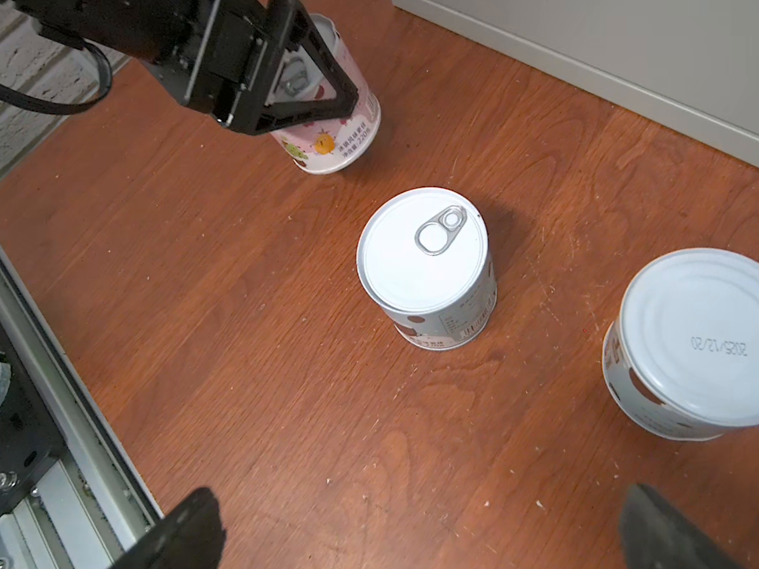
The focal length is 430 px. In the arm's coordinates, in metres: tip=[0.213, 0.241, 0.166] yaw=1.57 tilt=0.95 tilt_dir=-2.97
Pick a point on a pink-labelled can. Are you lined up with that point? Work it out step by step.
Pink-labelled can: pixel (323, 146)
Where the gripper would land if lowered straight down: (486, 499)
Offset right in the image ≈ -0.086 m
Offset up in the image ≈ 0.197 m
Image right, in the arm's axes = (cos(yaw), sin(yaw)) = (cos(1.57), sin(1.57)) = (0.001, 1.000)
Image up, in the arm's axes = (-sin(yaw), cos(yaw)) = (-1.000, 0.001)
Move = offset right × image right + offset up × image up = -0.086 × (0.001, 1.000) + 0.197 × (-1.000, 0.001) = (-0.197, -0.086) m
Target = tip + move = (0.213, 0.241) + (-0.197, -0.086) = (0.016, 0.155) m
Distance to move = √((-0.197)² + (-0.086)²) = 0.215 m
Lined up (within 0.02 m)? 0.215 ≥ 0.02, so no
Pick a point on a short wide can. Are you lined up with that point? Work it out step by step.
Short wide can: pixel (712, 350)
Where the gripper would land if lowered straight down: (486, 499)
Offset right in the image ≈ 0.108 m
Offset up in the image ≈ 0.053 m
Image right, in the arm's axes = (cos(yaw), sin(yaw)) = (cos(1.57), sin(1.57)) = (0.001, 1.000)
Image up, in the arm's axes = (-sin(yaw), cos(yaw)) = (-1.000, 0.001)
Move = offset right × image right + offset up × image up = 0.108 × (0.001, 1.000) + 0.053 × (-1.000, 0.001) = (-0.053, 0.108) m
Target = tip + move = (0.213, 0.241) + (-0.053, 0.108) = (0.160, 0.349) m
Distance to move = √((-0.053)² + 0.108²) = 0.120 m
Lined up (within 0.02 m)? 0.120 ≥ 0.02, so no
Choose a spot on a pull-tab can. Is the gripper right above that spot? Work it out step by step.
Pull-tab can: pixel (425, 263)
Where the gripper would land if lowered straight down: (486, 499)
Offset right in the image ≈ -0.019 m
Offset up in the image ≈ 0.110 m
Image right, in the arm's axes = (cos(yaw), sin(yaw)) = (cos(1.57), sin(1.57)) = (0.001, 1.000)
Image up, in the arm's axes = (-sin(yaw), cos(yaw)) = (-1.000, 0.001)
Move = offset right × image right + offset up × image up = -0.019 × (0.001, 1.000) + 0.110 × (-1.000, 0.001) = (-0.110, -0.019) m
Target = tip + move = (0.213, 0.241) + (-0.110, -0.019) = (0.103, 0.222) m
Distance to move = √((-0.110)² + (-0.019)²) = 0.112 m
Lined up (within 0.02 m)? 0.112 ≥ 0.02, so no
